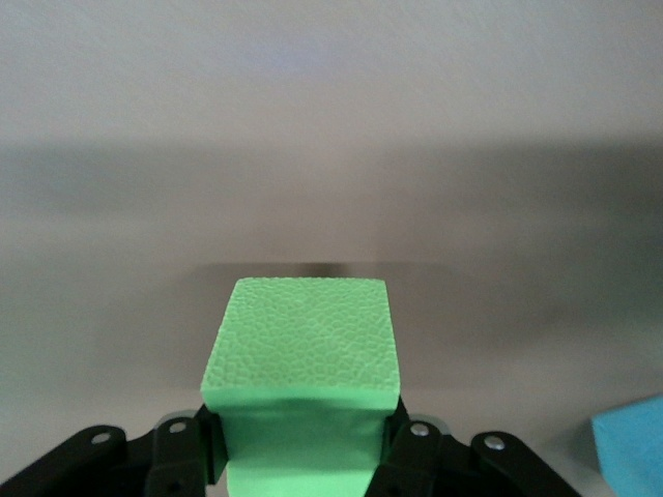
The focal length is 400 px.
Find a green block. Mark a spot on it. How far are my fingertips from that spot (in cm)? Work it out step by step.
Where the fingertips would meet: at (309, 404), depth ≈ 16.4 cm
Green block: at (303, 380), depth ≈ 12.0 cm
Forward = object depth − fingertip depth = 12.0 − 16.4 = -4.4 cm
Right of the fingertips ≈ 0.1 cm
Down from the fingertips ≈ -2.4 cm
Straight-line distance = √(forward² + right² + down²) = √((-4.4)² + 0.1² + (-2.4)²) = 5.0 cm
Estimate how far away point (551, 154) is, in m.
0.180
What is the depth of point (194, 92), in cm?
16.7
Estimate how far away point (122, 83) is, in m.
0.165
